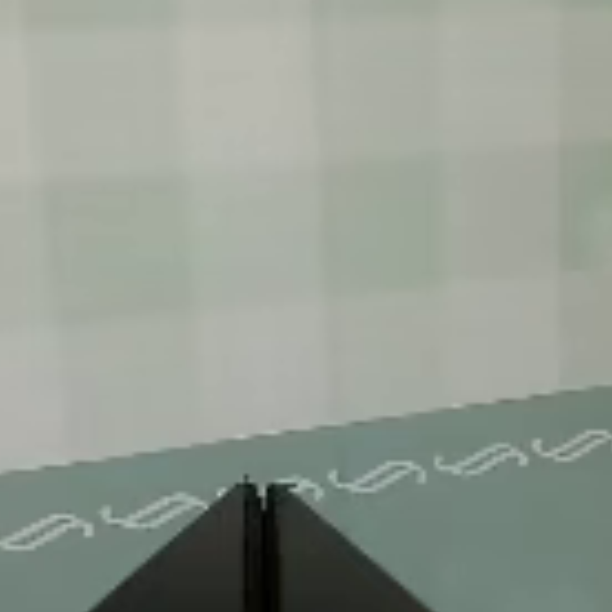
Prompt: Guess how far the point at column 108, row 334 is from the lens. Measure in cm. Answer in a sentence.
Response: The depth is 29.9 centimetres.

Prompt: From the camera's point of view, which is nearer: the point at column 512, row 450 or the point at column 42, row 379? Tell me briefly.
Response: Going with the point at column 42, row 379.

Prompt: In this picture, how far from the camera is the point at column 126, row 370 (cm)? Answer in a sentence.
Response: The point at column 126, row 370 sits about 30.1 centimetres away.

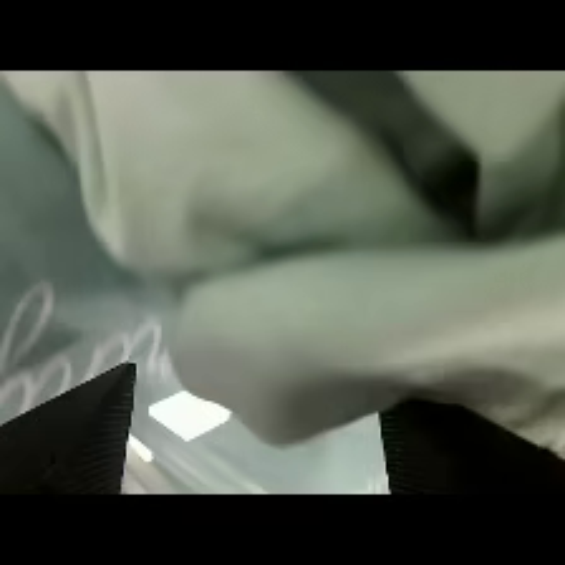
Prompt: Guess how far the point at column 298, row 455 is from the lens. Measure in cm. Answer in a sentence.
Response: The depth is 24.3 centimetres.

Prompt: From the camera's point of view, which is nearer: the point at column 16, row 286 or the point at column 213, row 457? Tell me briefly.
Response: Going with the point at column 16, row 286.

Prompt: In this picture, how far from the camera is the point at column 134, row 457 (cm)? Answer in a sentence.
Response: The point at column 134, row 457 sits about 19.3 centimetres away.

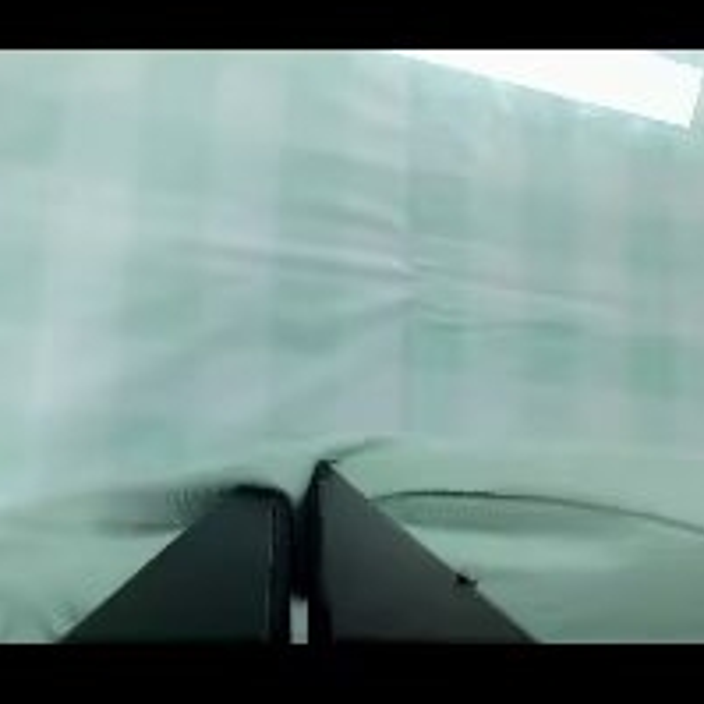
Prompt: Guess how far the point at column 344, row 291 is from the lens. Measure in cm. Answer in a sentence.
Response: The depth is 47.3 centimetres.

Prompt: From the camera's point of view, which is nearer: the point at column 585, row 309 or the point at column 122, row 454? Tell me briefly.
Response: Going with the point at column 122, row 454.

Prompt: In this picture, how far from the camera is the point at column 635, row 277 (cm)? Answer in a sentence.
Response: The point at column 635, row 277 sits about 55.3 centimetres away.

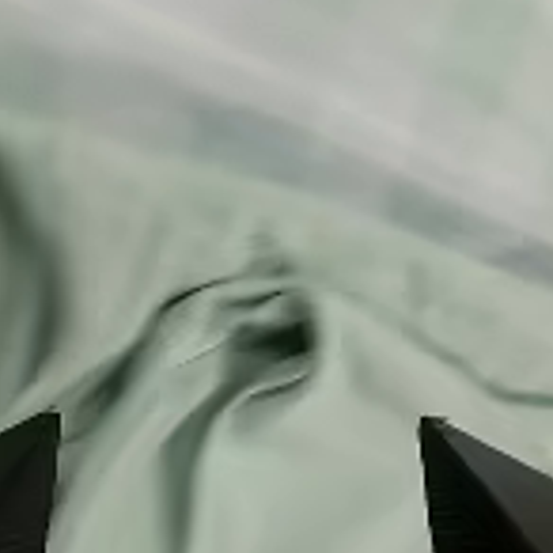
Prompt: Guess how far the point at column 221, row 73 is from the lens. Measure in cm. Answer in a sentence.
Response: The depth is 24.6 centimetres.

Prompt: From the camera's point of view, which is nearer: the point at column 1, row 263 or the point at column 316, row 251? Tell me briefly.
Response: Going with the point at column 1, row 263.

Prompt: In this picture, how far from the camera is the point at column 361, row 248 (cm)? Answer in a sentence.
Response: The point at column 361, row 248 sits about 30.0 centimetres away.

